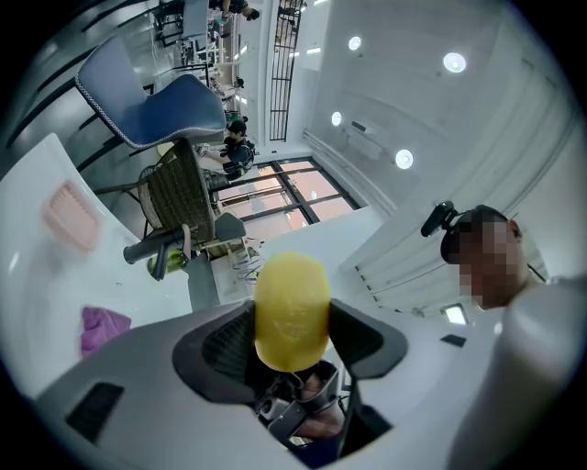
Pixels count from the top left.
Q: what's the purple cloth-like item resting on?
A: It's resting on the white table.
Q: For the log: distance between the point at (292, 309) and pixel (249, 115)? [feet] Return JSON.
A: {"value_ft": 19.2}
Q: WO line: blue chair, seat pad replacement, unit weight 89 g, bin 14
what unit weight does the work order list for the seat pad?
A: 89 g
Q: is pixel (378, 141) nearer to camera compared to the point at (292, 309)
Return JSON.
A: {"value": false}
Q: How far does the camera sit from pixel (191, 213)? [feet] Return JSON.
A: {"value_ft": 1.5}
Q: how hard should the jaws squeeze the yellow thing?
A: Gently, just enough to hold it
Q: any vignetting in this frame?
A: Yes, dark corners from the fisheye lens
